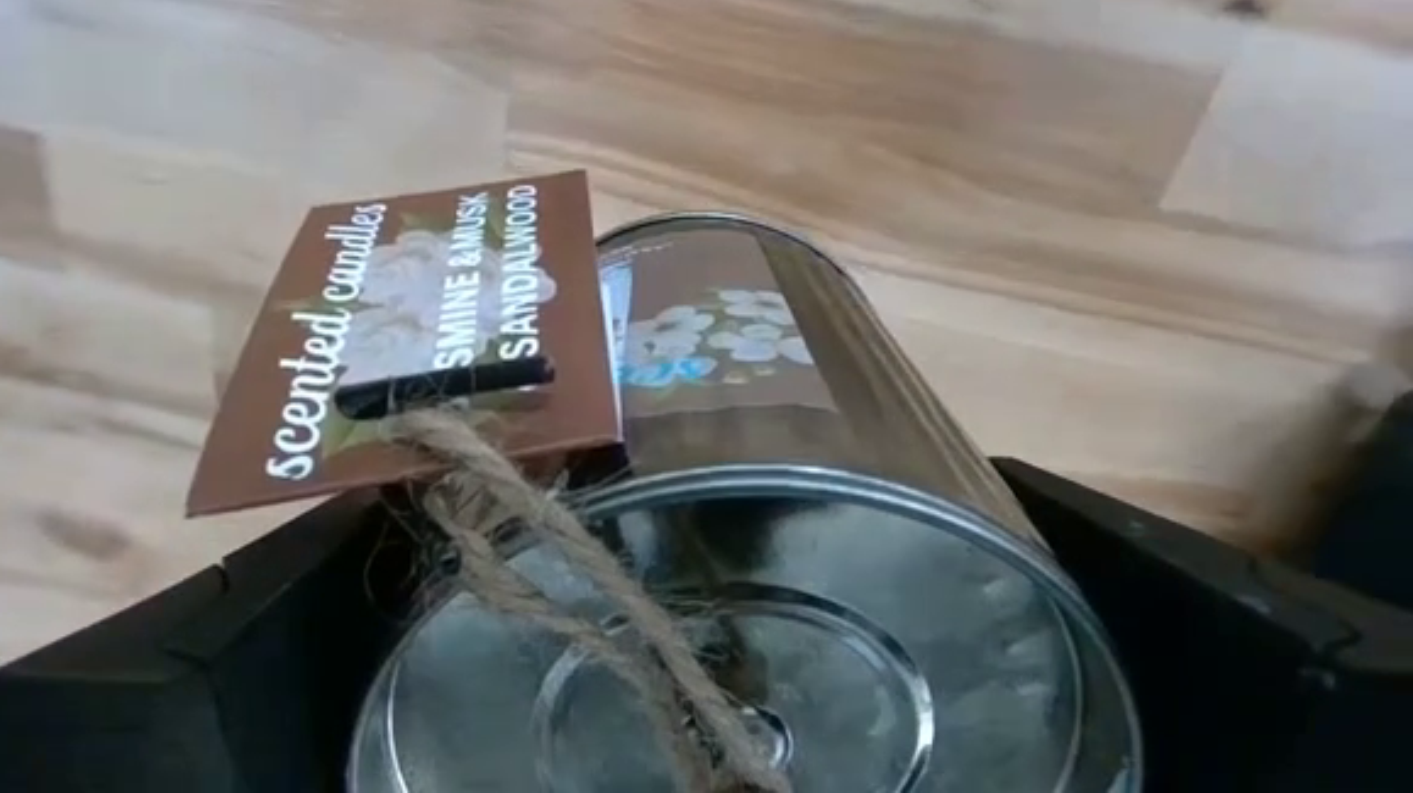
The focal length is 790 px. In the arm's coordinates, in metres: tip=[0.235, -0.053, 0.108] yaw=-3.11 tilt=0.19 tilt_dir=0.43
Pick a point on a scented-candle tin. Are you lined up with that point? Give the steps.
Scented-candle tin: at (779, 599)
Spot straight below the gripper: (724, 489)
Error right in the image ≈ 0.007 m
Error up in the image ≈ 0.011 m, after correcting for the viewing angle (in raw pixels, the point is below the landing spot)
Image right, in the arm's axes = (cos(yaw), sin(yaw)) = (cos(-3.11), sin(-3.11)) = (-1.000, -0.032)
Image up, in the arm's axes = (-sin(yaw), cos(yaw)) = (0.032, -1.000)
Move = error right · image right + error up · image up = 0.007 · (-1.000, -0.032) + 0.011 · (0.032, -1.000) = (-0.007, -0.011) m
Target = tip + move = (0.235, -0.053) + (-0.007, -0.011) = (0.228, -0.064) m
Distance to move = √((-0.007)² + (-0.011)²) = 0.013 m
Lined up (within 0.02 m)? 0.013 < 0.02, so yes
